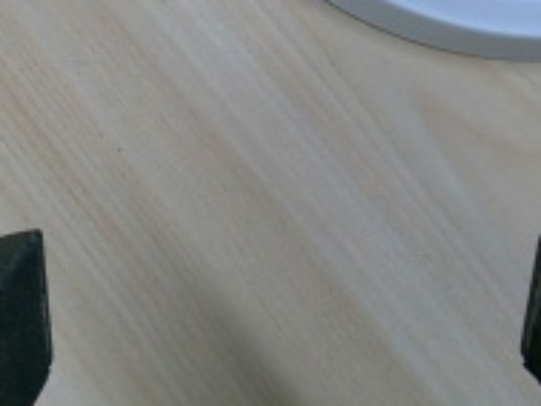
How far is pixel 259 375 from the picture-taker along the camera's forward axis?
158 millimetres

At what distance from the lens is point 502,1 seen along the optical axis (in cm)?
18.5

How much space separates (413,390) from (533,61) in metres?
0.105

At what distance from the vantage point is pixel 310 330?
162 mm

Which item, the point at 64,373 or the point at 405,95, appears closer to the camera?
the point at 64,373

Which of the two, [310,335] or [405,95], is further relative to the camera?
[405,95]

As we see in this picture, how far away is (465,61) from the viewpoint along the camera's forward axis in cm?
19.0

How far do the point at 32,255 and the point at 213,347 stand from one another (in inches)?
3.10

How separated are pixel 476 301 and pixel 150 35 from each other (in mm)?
117

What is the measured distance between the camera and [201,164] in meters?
0.170

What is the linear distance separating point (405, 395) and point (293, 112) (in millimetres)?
82

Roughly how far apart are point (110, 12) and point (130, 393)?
0.106m

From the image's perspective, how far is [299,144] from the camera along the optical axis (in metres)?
0.176

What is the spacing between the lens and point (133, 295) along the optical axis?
15.8cm

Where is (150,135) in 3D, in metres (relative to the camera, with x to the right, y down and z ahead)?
(-0.033, -0.018, 0.171)

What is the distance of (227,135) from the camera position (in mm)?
174

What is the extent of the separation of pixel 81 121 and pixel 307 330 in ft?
0.273

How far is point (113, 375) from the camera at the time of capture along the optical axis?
6.00 inches

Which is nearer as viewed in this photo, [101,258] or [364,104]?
[101,258]

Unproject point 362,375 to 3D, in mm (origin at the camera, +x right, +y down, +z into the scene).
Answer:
(23, 45, 161)

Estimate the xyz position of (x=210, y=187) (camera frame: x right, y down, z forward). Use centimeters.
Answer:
(-1.7, -0.4, 16.9)
